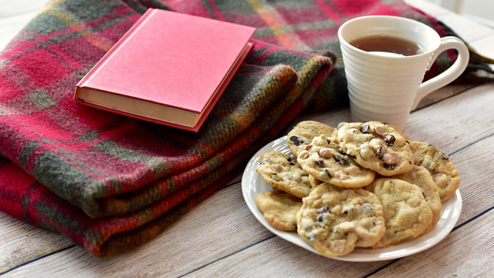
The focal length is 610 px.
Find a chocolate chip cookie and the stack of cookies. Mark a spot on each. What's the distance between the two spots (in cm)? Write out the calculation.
Chocolate chip cookie: pixel (340, 219), depth: about 53.9 cm
Stack of cookies: pixel (354, 186), depth: about 54.8 cm
Difference in the image plane: about 3.2 cm
Depth difference = 54.8 - 53.9 = 0.9 cm
Total distance = sqrt(difference in the image plane^2 + depth difference^2) = sqrt(3.2^2 + 0.9^2) = 3.3 cm
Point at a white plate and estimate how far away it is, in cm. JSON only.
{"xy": [357, 253], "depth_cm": 53.4}
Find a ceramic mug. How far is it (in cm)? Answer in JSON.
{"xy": [393, 71], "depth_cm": 63.9}
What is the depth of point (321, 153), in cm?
57.4
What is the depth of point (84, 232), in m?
0.536
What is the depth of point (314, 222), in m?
0.538
